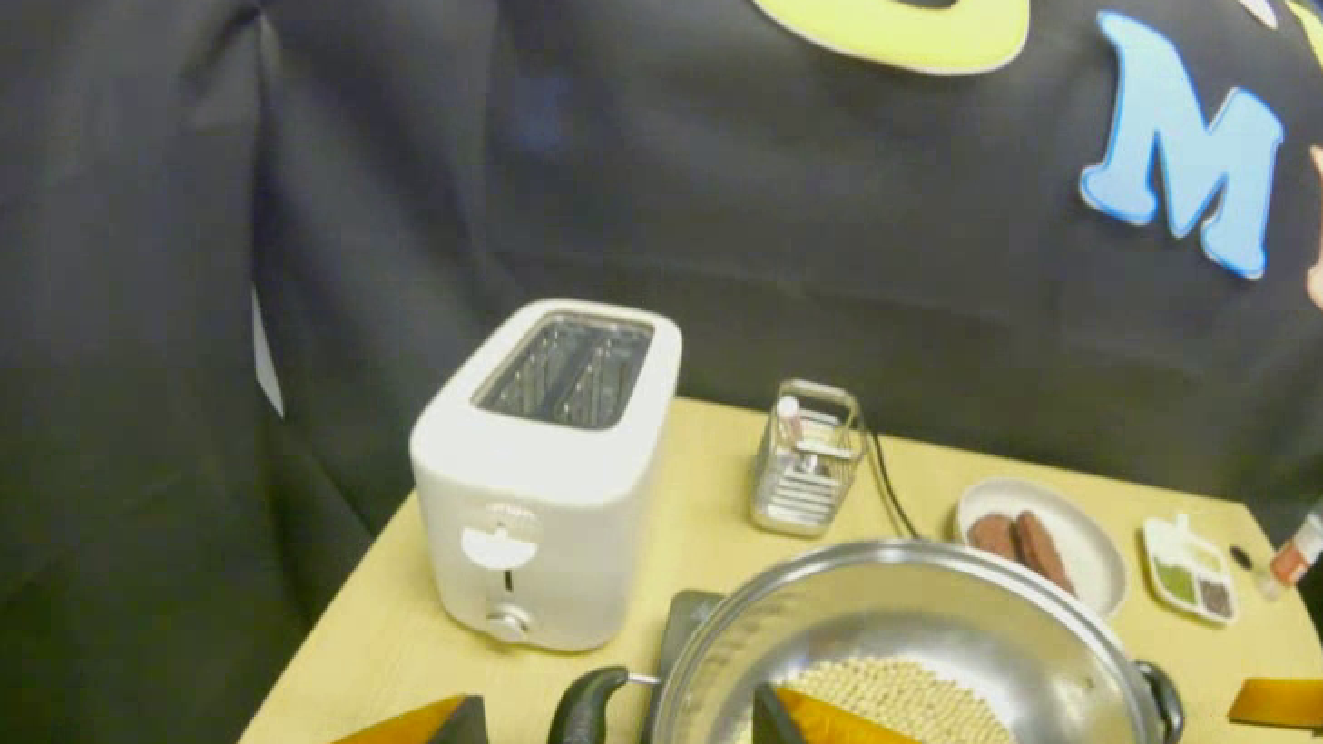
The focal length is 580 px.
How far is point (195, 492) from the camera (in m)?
0.53
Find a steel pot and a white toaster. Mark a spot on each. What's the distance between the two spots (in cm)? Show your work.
Steel pot: pixel (922, 619), depth ≈ 29.7 cm
White toaster: pixel (543, 487), depth ≈ 27.4 cm
Offset in the image plane ≈ 23.9 cm
Depth offset = 29.7 - 27.4 = 2.3 cm
Distance = √(offset in the image plane² + depth offset²) = √(23.9² + 2.3²) = 24.0 cm
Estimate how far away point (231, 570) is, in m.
0.59
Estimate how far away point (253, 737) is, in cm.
26.1
